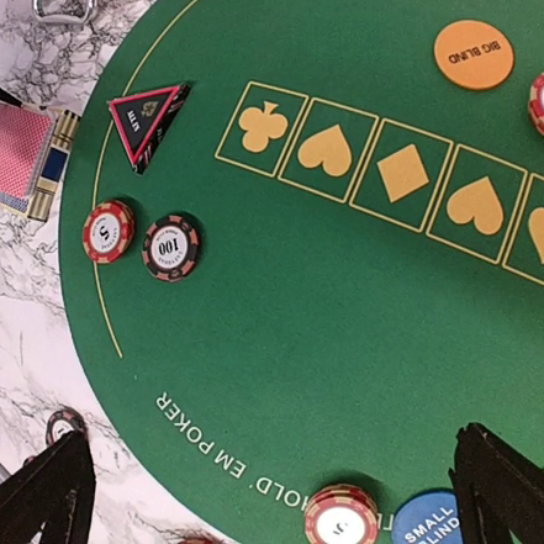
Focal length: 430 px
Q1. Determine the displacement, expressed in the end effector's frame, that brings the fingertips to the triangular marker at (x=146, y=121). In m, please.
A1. left: 0.085 / up: 0.044 / forward: 0.221

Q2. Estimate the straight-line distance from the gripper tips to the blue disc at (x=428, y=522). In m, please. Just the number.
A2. 0.162

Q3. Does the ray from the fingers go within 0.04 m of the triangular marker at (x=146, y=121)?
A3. No.

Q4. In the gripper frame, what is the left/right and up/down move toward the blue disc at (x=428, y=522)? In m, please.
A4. right: 0.086 / down: 0.132

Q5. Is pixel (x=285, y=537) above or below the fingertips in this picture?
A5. Below.

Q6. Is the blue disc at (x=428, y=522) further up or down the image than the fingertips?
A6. Down.

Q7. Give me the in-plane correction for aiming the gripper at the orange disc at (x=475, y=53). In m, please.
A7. right: 0.122 / up: 0.095

